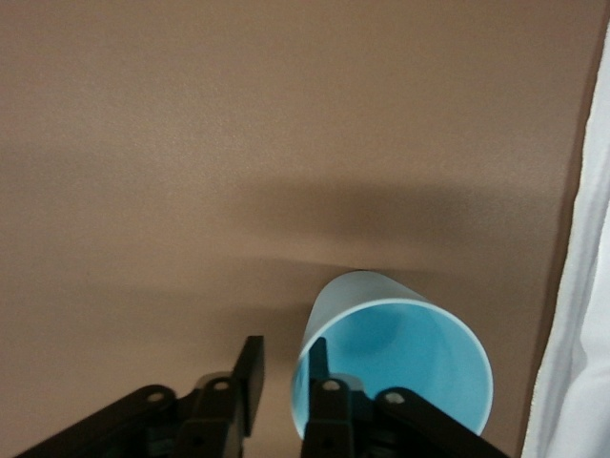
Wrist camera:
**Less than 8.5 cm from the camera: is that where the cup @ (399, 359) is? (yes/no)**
No.

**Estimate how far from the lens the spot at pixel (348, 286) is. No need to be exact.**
Approx. 18 cm.

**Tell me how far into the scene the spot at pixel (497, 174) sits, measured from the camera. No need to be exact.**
Approx. 21 cm.

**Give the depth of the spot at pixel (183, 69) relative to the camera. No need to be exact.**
Approx. 20 cm.

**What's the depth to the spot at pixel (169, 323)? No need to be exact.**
Approx. 22 cm.

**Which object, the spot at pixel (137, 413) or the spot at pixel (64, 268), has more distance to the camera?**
The spot at pixel (64, 268).

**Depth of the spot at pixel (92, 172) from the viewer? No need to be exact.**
Approx. 20 cm.

